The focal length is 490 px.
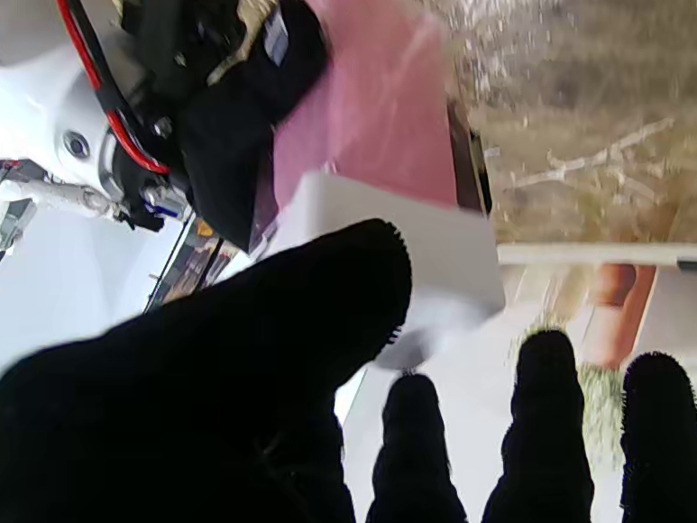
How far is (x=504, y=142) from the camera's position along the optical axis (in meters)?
0.466

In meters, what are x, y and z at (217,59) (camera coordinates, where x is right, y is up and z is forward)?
(-0.056, 0.087, 0.222)

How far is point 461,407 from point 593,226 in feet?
1.383

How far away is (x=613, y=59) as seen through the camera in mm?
306

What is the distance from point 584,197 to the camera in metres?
0.505

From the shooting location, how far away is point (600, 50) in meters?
0.304

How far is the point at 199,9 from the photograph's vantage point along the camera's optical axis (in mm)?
206

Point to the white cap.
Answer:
(453, 260)

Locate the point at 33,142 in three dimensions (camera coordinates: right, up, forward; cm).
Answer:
(-13.6, 5.2, 23.1)

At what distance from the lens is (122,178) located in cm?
23.2

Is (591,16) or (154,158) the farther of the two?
(591,16)

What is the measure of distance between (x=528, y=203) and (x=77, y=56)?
1.584 ft

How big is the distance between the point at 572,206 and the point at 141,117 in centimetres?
46.7

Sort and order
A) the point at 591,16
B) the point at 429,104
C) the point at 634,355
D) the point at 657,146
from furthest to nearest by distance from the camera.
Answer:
the point at 634,355, the point at 657,146, the point at 591,16, the point at 429,104

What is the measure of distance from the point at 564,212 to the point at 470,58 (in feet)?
0.894

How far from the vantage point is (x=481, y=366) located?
0.848 m

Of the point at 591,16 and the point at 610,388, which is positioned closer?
the point at 591,16

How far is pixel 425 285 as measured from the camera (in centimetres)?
12.7
